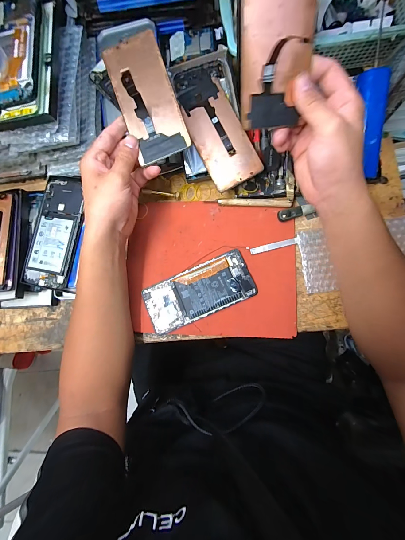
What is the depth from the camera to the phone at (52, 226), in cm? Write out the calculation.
Opposite edges: (71, 177), (43, 288)
Actual span parallel to the image plane ≈ 17.2 cm
Apparent span = √((71 − 43)² + (288 − 177)²) = 114 px
Focal length ≈ 250 px
Distance = focal length × actual span ÷ apparent span = 250 × 17.2 ÷ 114 = 37.7 cm
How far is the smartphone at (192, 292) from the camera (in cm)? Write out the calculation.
Opposite edges: (148, 314), (248, 270)
Actual span parallel to the image plane ≈ 16.1 cm
Apparent span = √((248 − 148)² + (314 − 270)²) = 109 px
Distance = focal length × actual span ÷ apparent span = 250 × 16.1 ÷ 109 = 36.9 cm
